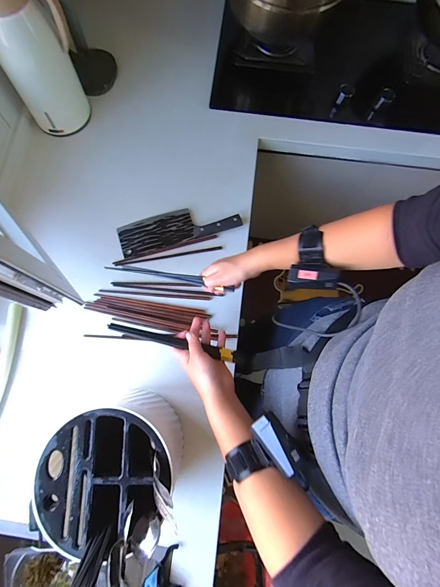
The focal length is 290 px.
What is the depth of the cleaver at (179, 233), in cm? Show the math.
Endpoints: (121, 248), (240, 216)
Physical size ≈ 29.1 cm
Size in the image = √((240 - 121)² + (248 - 216)²) = 123 px
Depth = focal length · physical size / size in the image = 290 · 29.1 / 123 = 68.6 cm
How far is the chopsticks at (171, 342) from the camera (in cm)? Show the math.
Endpoints: (108, 325), (234, 357)
Physical size ≈ 22.5 cm
Size in the image = √((234 - 108)² + (357 - 325)²) = 130 px
Depth = focal length · physical size / size in the image = 290 · 22.5 / 130 = 50.2 cm
